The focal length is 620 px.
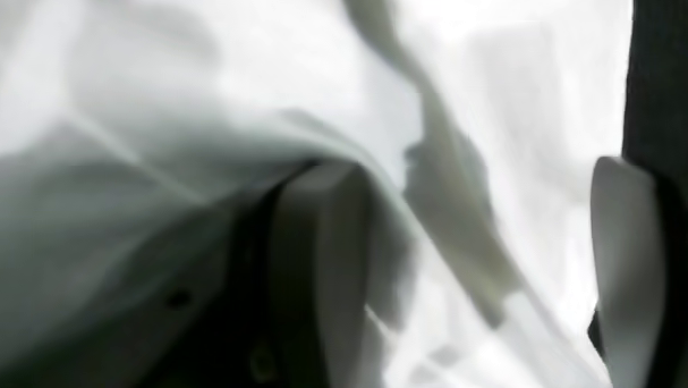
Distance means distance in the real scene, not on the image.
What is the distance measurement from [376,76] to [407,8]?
1.3 centimetres

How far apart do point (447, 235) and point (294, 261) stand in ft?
0.140

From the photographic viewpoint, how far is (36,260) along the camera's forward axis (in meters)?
0.095

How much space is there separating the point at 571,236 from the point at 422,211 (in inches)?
1.41

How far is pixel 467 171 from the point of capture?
0.110 meters

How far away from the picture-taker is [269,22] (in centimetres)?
9.9

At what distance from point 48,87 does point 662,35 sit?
0.129 meters

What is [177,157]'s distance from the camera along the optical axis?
10.0 centimetres

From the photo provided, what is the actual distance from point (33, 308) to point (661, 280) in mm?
86

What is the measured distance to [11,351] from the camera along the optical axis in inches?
3.84

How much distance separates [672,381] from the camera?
7.6 cm

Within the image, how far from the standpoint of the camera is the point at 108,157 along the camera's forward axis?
9.6cm

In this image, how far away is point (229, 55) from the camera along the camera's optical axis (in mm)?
98

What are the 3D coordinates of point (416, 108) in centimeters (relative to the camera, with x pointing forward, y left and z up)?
(10.9, -1.3, 1.5)

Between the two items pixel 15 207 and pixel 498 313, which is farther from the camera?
pixel 498 313

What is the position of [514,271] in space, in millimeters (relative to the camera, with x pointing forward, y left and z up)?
(122, -35, -16)

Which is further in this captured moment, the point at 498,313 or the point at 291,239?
the point at 498,313

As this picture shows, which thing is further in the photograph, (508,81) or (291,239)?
(508,81)

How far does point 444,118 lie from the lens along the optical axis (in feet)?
0.358

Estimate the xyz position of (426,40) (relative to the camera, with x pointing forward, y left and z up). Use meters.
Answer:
(0.110, -0.015, 0.027)

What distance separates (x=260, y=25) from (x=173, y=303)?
0.044m
